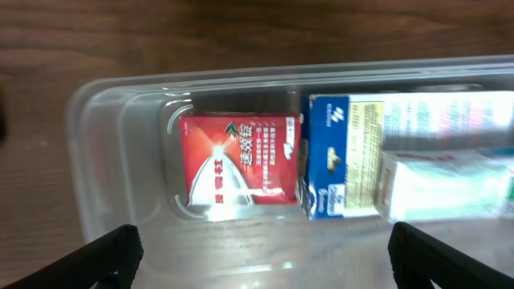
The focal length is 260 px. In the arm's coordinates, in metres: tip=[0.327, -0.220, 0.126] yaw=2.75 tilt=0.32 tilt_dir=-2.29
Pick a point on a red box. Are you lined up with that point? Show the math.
Red box: at (239, 148)
Going straight down, the gripper lands at: (243, 170)
Offset right in the image ≈ -0.002 m
Offset up in the image ≈ 0.016 m
Image right, in the arm's axes = (cos(yaw), sin(yaw)) = (cos(2.75), sin(2.75)) = (-0.924, 0.382)
Image up, in the arm's axes = (-sin(yaw), cos(yaw)) = (-0.382, -0.924)
Move = offset right × image right + offset up × image up = -0.002 × (-0.924, 0.382) + 0.016 × (-0.382, -0.924) = (-0.004, -0.016) m
New position = tip + move = (0.327, -0.220) + (-0.004, -0.016) = (0.323, -0.236) m
Distance to move = √((-0.004)² + (-0.016)²) = 0.016 m
Lined up (within 0.02 m)? 0.016 < 0.02, so yes
